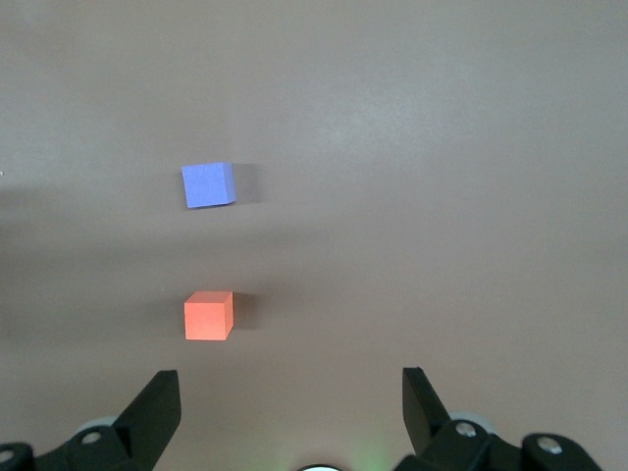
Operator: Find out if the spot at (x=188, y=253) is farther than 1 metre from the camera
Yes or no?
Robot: no
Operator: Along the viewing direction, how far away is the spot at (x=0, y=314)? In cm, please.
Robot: 64.5 centimetres
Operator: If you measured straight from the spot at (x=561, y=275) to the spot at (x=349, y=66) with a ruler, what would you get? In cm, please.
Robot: 48.7 centimetres
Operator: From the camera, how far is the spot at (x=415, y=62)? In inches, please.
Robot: 22.4 inches
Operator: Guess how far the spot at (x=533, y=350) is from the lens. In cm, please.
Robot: 65.5 centimetres
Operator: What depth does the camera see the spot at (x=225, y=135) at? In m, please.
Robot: 0.591 metres
